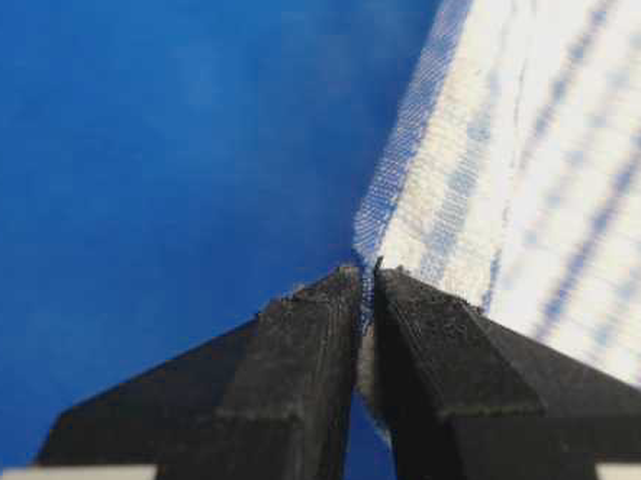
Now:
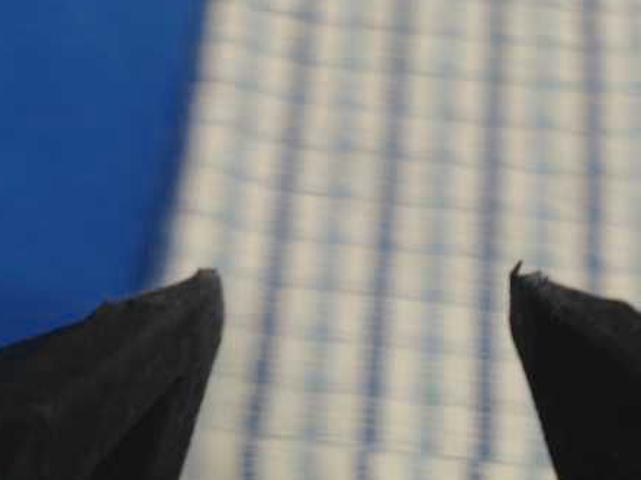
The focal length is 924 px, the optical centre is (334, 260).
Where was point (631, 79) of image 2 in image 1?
out of view
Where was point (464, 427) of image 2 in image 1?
out of view
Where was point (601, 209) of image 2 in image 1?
out of view
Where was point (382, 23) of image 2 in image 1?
out of view
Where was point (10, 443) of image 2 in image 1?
on the gripper
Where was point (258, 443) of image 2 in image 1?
out of view
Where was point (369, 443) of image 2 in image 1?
out of view
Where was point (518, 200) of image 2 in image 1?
out of view
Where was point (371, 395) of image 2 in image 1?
out of view
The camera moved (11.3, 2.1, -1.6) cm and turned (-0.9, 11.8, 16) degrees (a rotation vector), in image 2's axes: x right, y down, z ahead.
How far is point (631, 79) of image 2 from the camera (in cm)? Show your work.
Same point in image 1: out of view, so can't triangulate
Depth by eye ≈ 26.2 cm
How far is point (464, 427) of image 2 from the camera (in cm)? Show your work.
Same point in image 1: out of view, so can't triangulate
Depth by eye ≈ 22.8 cm
